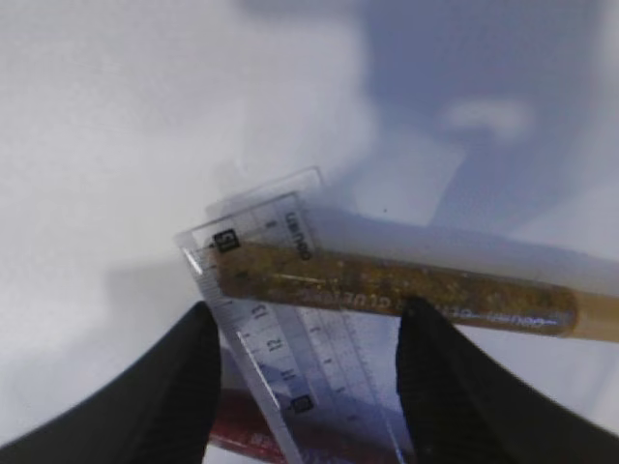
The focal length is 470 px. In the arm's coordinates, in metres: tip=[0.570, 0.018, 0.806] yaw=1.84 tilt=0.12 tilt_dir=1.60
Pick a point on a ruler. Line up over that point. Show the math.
Ruler: pixel (297, 355)
Going straight down, the gripper lands at: (306, 309)
Error right in the picture ≈ -0.002 m
Error up in the picture ≈ -0.018 m
Picture right, in the arm's axes = (cos(yaw), sin(yaw)) = (cos(1.84), sin(1.84)) = (-0.266, 0.964)
Picture up, in the arm's axes = (-sin(yaw), cos(yaw)) = (-0.964, -0.266)
Move = error right × picture right + error up × picture up = -0.002 × (-0.266, 0.964) + (-0.018) × (-0.964, -0.266) = (0.018, 0.003) m
Target = tip + move = (0.570, 0.018) + (0.018, 0.003) = (0.588, 0.021) m
Length of the move = √(0.018² + 0.003²) = 0.018 m
Already lined up (within 0.02 m)? 0.018 < 0.02, so yes
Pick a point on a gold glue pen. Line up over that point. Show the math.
Gold glue pen: pixel (321, 279)
Going straight down, the gripper lands at: (306, 309)
Error right in the picture ≈ 0.004 m
Error up in the picture ≈ 0.008 m
Picture right, in the arm's axes = (cos(yaw), sin(yaw)) = (cos(1.84), sin(1.84)) = (-0.266, 0.964)
Picture up, in the arm's axes = (-sin(yaw), cos(yaw)) = (-0.964, -0.266)
Move = error right × picture right + error up × picture up = 0.004 × (-0.266, 0.964) + 0.008 × (-0.964, -0.266) = (-0.009, 0.002) m
Target = tip + move = (0.570, 0.018) + (-0.009, 0.002) = (0.561, 0.020) m
Length of the move = √((-0.009)² + 0.002²) = 0.009 m
Already lined up (within 0.02 m)? 0.009 < 0.02, so yes
